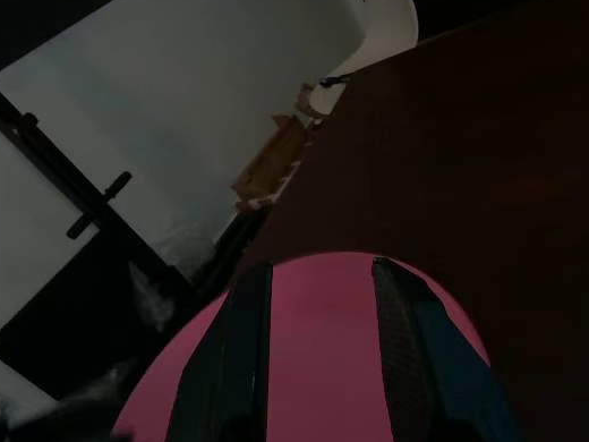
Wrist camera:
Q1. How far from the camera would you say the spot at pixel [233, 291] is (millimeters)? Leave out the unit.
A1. 90

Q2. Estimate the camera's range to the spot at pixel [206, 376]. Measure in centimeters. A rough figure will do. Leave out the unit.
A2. 7

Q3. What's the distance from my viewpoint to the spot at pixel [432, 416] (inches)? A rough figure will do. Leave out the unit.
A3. 3

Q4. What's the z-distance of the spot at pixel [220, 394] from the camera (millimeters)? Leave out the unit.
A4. 67

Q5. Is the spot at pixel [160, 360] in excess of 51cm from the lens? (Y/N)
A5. N

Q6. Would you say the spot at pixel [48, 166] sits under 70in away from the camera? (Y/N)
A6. Y

